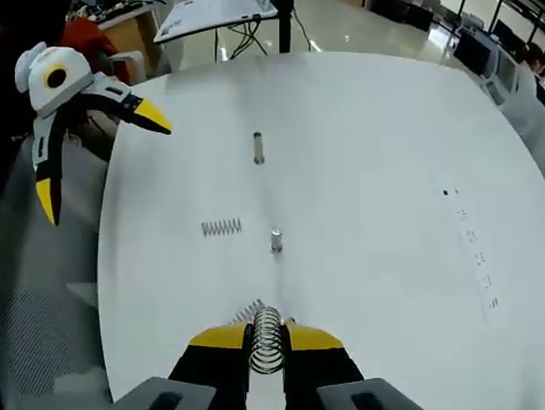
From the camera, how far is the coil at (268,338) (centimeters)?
10.3 centimeters
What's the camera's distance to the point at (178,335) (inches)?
9.7 inches
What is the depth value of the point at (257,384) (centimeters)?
22.0 centimeters
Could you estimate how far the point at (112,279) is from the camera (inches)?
10.8 inches
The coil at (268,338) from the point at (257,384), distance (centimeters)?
18.2 centimeters
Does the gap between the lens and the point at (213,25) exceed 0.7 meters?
No
